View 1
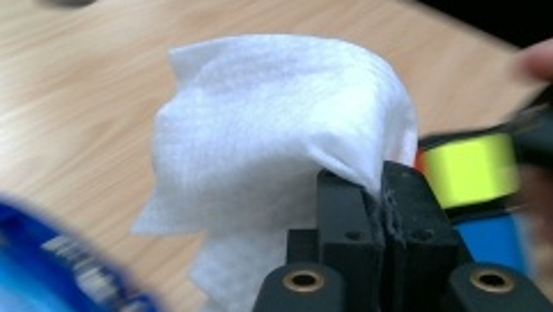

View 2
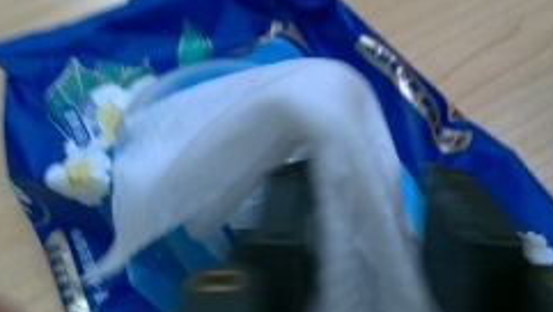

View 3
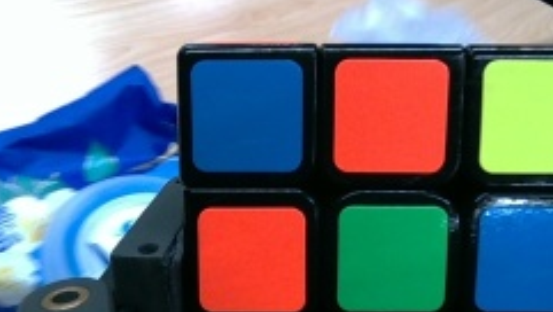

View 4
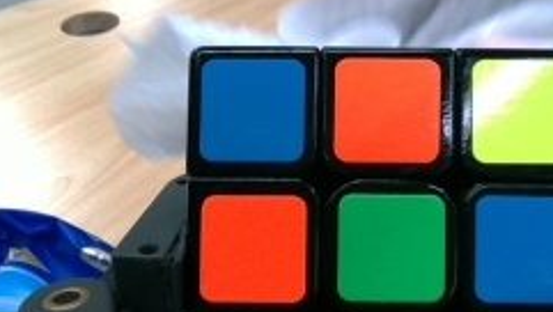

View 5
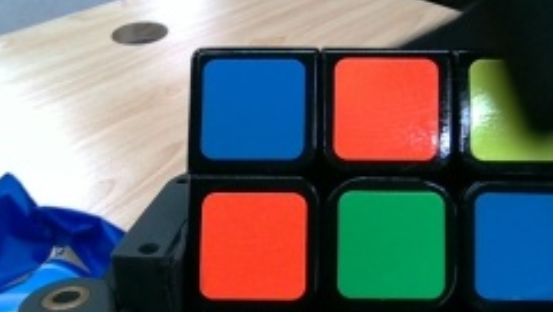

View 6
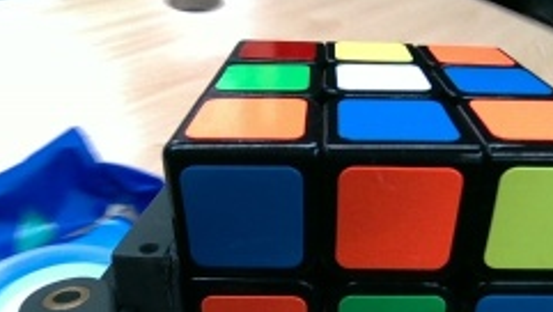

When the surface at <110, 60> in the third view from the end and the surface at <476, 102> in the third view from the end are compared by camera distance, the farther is the surface at <110, 60> in the third view from the end.
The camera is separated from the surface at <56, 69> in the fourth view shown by 15.7 inches.
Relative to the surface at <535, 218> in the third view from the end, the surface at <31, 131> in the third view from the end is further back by 10.8 inches.
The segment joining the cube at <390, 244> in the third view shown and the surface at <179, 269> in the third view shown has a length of 1.2 inches.
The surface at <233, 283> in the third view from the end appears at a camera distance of 2.8 inches.
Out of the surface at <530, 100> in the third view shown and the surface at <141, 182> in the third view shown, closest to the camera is the surface at <530, 100> in the third view shown.
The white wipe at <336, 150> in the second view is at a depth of 3.9 inches.
